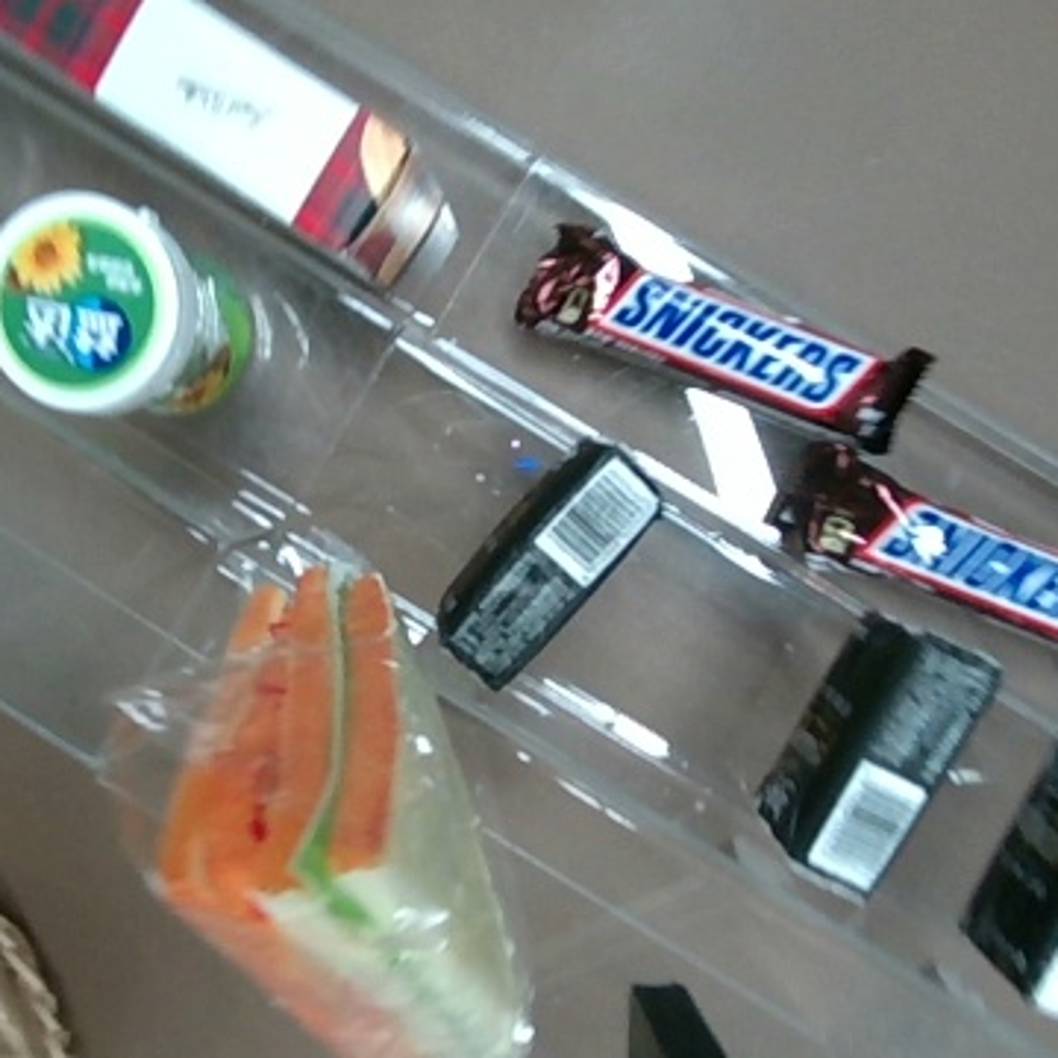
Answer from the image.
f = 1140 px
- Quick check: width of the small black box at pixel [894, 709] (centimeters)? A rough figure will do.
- About 4 cm, judging by the image.
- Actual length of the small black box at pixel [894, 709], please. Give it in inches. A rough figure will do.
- That's around 3 in.
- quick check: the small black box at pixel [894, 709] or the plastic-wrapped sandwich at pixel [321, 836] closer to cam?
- The plastic-wrapped sandwich, I think.
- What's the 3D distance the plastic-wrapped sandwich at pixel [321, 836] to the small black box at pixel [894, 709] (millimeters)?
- Close to 178 mm.
